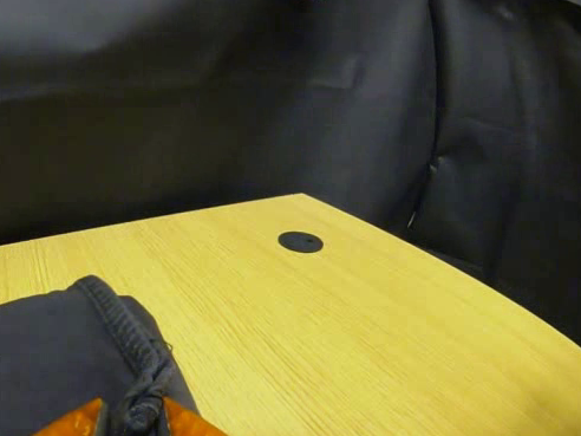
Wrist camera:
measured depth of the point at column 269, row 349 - 26.6 cm.
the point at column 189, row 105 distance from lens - 45.5 cm.
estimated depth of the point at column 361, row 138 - 68.8 cm.
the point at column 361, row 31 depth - 60.7 cm.
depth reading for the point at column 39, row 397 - 14.7 cm.
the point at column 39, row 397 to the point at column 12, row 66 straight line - 36.3 cm.
